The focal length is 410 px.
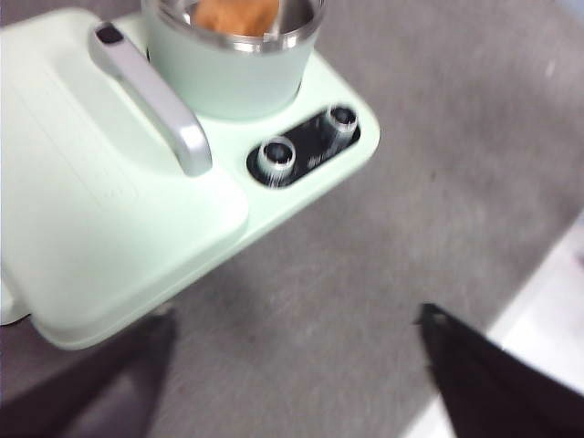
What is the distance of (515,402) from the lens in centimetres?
7.6

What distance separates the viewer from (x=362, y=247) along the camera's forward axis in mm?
428

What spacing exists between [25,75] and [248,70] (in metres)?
0.177

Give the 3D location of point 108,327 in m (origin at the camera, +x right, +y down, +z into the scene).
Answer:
(-0.133, 0.075, 0.291)

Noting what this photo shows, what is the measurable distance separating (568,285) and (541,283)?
0.117 ft

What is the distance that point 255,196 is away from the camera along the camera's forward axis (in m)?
0.364

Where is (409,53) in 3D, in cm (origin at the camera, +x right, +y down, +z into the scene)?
(15.5, -23.3, 58.4)

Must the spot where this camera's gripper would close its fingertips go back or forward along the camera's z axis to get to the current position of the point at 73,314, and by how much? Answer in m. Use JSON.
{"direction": "forward", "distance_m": 0.142}

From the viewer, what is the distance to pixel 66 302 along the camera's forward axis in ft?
0.874

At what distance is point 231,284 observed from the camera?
14.92 inches

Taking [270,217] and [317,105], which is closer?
[270,217]

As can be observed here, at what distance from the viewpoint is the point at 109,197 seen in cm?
30.1

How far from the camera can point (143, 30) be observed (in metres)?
0.404

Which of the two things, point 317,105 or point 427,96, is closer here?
point 317,105

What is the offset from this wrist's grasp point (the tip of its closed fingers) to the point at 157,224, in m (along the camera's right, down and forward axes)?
(-0.103, -0.026, 0.177)

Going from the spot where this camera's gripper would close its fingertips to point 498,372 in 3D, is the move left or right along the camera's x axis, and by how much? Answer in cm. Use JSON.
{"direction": "right", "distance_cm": 3.9}

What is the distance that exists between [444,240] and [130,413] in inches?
16.22

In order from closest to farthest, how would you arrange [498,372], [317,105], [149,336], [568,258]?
1. [498,372]
2. [149,336]
3. [317,105]
4. [568,258]

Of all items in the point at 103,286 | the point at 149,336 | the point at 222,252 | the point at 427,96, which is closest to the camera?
the point at 149,336

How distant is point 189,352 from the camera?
0.345 metres

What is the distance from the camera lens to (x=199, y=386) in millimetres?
335

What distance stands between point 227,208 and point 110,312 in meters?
0.108

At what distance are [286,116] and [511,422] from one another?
14.63 inches

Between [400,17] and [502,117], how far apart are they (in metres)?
0.209

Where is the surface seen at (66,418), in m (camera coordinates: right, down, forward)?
(-0.041, 0.035, 0.074)

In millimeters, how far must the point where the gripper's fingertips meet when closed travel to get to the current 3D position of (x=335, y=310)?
275

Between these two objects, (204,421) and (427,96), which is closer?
(204,421)
